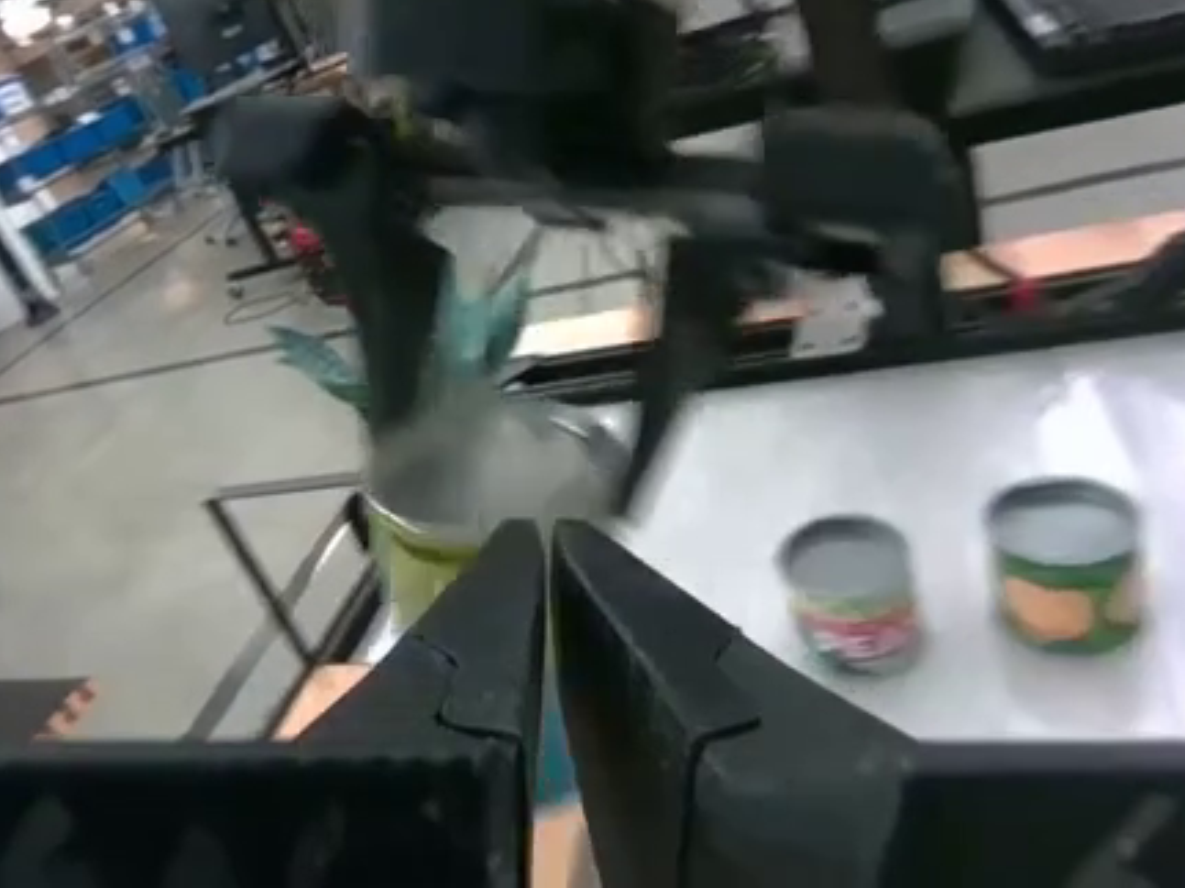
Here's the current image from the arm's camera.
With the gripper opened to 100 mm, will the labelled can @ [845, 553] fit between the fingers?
yes
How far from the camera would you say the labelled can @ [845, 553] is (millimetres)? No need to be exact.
about 448 mm
